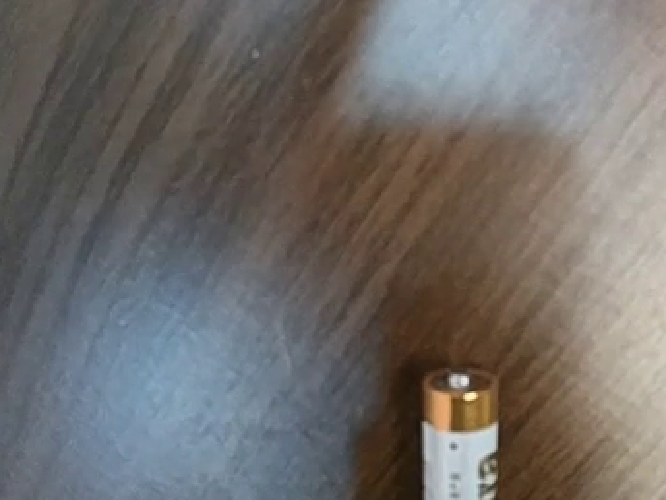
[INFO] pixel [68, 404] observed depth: 10.5 cm
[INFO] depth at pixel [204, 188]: 9.4 cm
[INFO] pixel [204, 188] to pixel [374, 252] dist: 2.6 cm
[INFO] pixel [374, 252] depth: 9.1 cm
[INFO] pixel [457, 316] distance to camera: 9.0 cm
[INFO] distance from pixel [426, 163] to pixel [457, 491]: 4.6 cm
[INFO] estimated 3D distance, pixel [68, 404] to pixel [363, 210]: 6.1 cm
